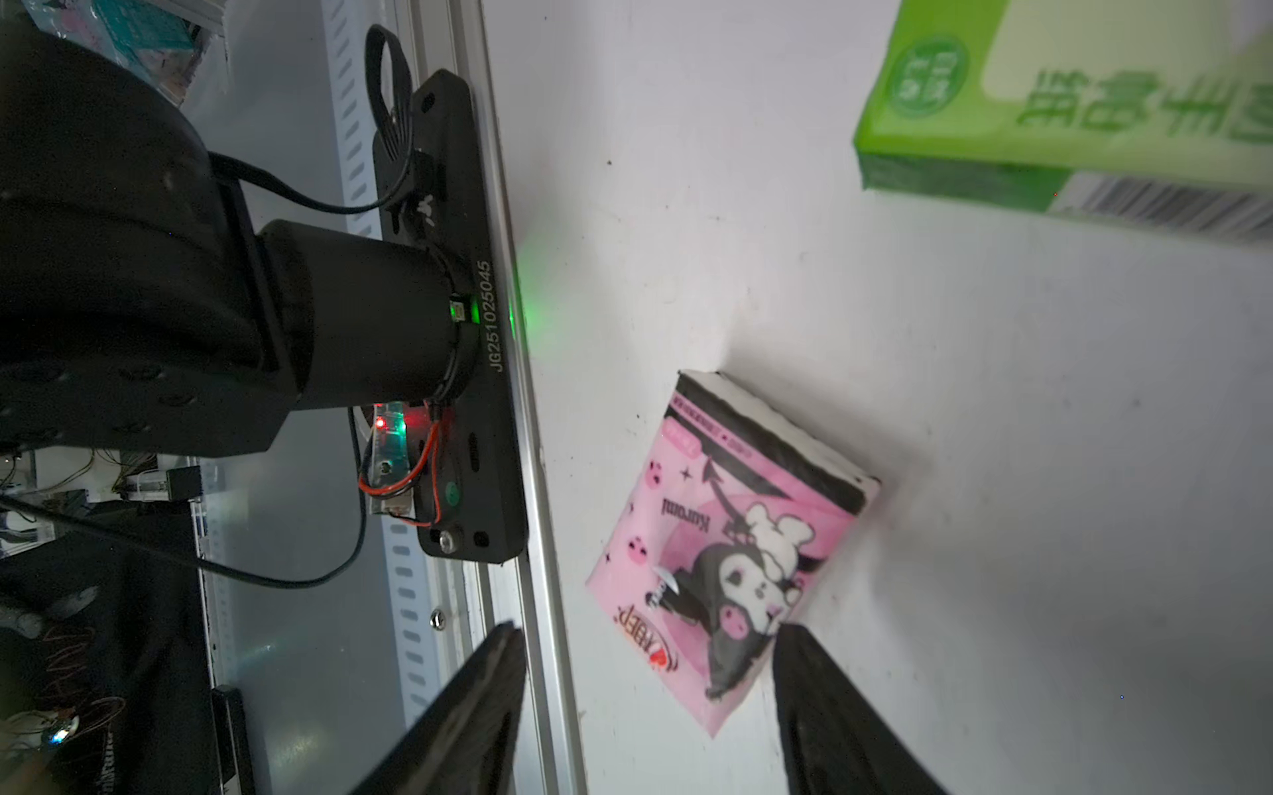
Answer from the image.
Q1. I'd like to know the width of the pink tissue packet. Report lengths in inches. Just the number.
A1. 1.9

Q2. Determine the length of the pink tissue packet. Report lengths in inches. Just the number.
A2. 2.8

Q3. Give the depth of the pink tissue packet relative to the camera. Report lengths in inches. Just the number.
A3. 4.2

Q4. I'd like to know the distance between the black base plate at (481, 310) and the pink tissue packet at (730, 543). Report lengths in inches. Just the number.
A4. 5.2

